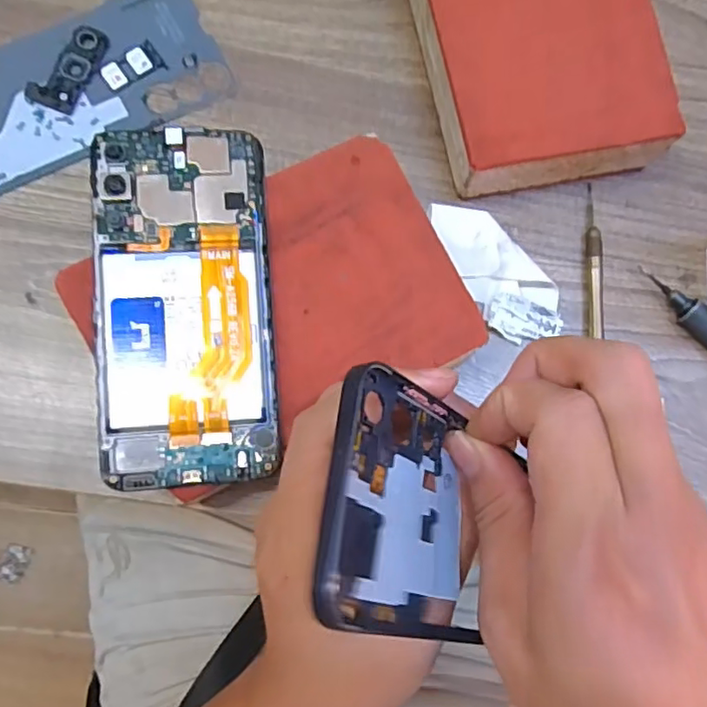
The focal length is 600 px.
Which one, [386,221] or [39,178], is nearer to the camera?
[386,221]

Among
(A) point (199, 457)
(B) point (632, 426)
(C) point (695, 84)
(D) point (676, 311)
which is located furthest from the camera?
(C) point (695, 84)

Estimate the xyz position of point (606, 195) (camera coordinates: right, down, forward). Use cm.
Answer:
(14.5, -8.8, 33.5)

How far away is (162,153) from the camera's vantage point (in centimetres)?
28.6

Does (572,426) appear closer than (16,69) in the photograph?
Yes

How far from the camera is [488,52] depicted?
302 mm

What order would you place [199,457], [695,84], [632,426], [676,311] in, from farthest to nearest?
[695,84] > [676,311] > [199,457] > [632,426]

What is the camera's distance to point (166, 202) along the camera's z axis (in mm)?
282

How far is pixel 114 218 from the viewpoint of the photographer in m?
0.28

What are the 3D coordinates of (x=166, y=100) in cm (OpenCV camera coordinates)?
(-9.4, -12.9, 33.9)

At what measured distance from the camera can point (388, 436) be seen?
0.18 meters

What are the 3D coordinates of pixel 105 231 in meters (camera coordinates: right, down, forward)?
(-0.104, -0.051, 0.279)

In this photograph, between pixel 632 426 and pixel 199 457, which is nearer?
pixel 632 426

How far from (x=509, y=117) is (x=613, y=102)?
55mm

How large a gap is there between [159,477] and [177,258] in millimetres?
94

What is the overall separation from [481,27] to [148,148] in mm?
168

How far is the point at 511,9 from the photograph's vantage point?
1.001 ft

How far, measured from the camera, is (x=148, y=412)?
26.4 centimetres

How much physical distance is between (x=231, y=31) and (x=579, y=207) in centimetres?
21.0

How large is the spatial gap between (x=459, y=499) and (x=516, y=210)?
7.20 inches

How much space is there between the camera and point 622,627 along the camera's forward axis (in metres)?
0.15

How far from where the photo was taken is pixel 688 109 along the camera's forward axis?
1.132 feet

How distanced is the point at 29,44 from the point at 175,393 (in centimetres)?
20.4
